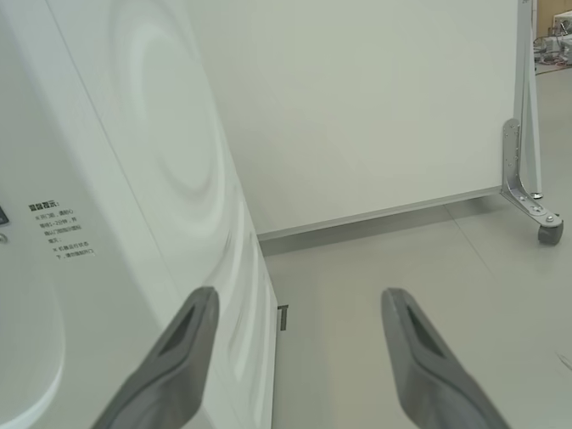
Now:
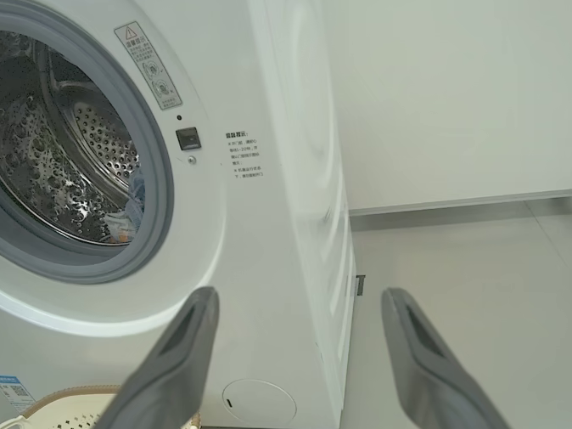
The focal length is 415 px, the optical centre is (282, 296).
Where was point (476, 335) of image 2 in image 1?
hidden
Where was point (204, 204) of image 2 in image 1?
[33, 289]
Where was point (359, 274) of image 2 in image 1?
[281, 305]
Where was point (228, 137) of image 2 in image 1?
[34, 209]
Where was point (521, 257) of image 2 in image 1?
[445, 266]
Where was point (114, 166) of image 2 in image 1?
out of view
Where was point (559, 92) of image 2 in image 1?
[461, 92]
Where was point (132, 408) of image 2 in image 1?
on the gripper
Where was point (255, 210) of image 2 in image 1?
[94, 294]
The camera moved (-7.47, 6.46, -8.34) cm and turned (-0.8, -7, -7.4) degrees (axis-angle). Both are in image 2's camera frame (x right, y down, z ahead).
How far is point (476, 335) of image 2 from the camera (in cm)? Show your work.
Same point in image 1: hidden, so can't triangulate
Depth by eye ≈ 75.4 cm
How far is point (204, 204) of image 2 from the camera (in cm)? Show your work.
Same point in image 1: (33, 289)
Lens distortion: small
With the camera's turn undone = (33, 289) rotated by (0.8, 7, 7.4) degrees = (100, 257)
Shift in x = 100 − 204 = -104 px
Pixels from centre = 100 − 282 = -182 px
Depth = (focal length × move right − pixels from centre × move ahead) / shift = (415 × (-7.47) − (-182) × (-8.34)) / (-104) = (-3100.05 − 1517.88) / (-104) = -4617.93 / (-104) = 44.4 cm
